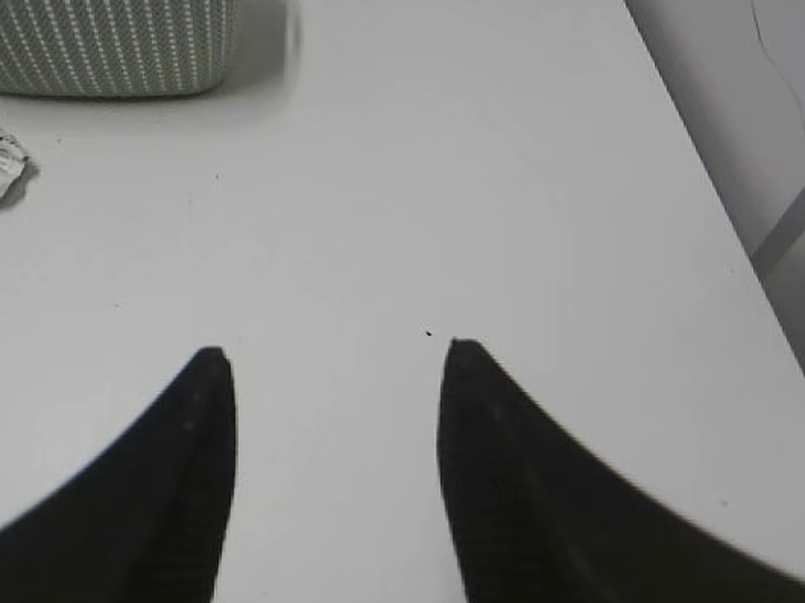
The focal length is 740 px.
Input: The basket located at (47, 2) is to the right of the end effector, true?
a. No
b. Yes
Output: a.
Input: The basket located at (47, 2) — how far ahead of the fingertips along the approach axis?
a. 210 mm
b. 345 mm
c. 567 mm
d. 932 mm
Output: b.
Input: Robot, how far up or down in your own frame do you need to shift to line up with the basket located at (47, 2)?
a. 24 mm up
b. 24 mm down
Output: a.
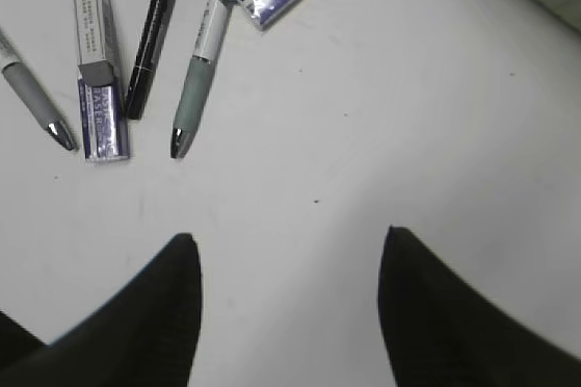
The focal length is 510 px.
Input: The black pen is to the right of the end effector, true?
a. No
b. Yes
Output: a.
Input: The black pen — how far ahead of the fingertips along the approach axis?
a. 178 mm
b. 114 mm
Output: a.
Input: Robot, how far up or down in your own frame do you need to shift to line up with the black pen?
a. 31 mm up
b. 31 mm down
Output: a.
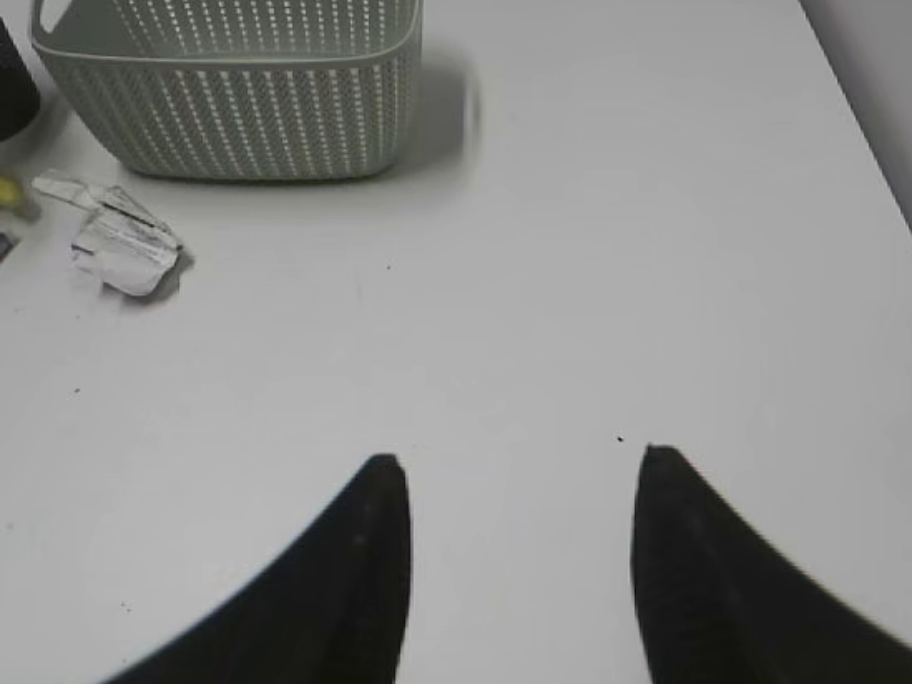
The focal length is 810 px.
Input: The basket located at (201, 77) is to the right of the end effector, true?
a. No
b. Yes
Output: a.
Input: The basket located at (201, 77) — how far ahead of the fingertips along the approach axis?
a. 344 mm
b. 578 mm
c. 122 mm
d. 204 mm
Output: a.
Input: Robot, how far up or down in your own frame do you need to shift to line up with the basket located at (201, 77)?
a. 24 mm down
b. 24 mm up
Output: b.
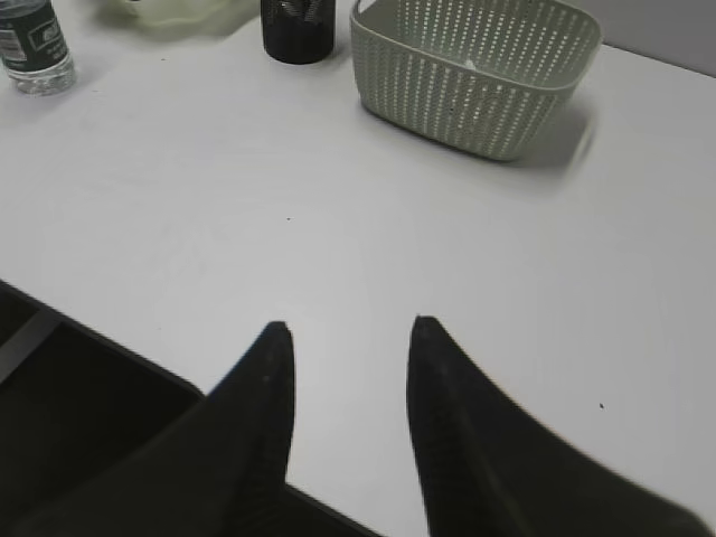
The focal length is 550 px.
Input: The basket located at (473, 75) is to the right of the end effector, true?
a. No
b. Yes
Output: b.
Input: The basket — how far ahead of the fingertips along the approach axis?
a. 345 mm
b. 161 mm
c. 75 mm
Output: a.
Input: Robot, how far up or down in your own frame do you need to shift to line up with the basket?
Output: 18 mm up
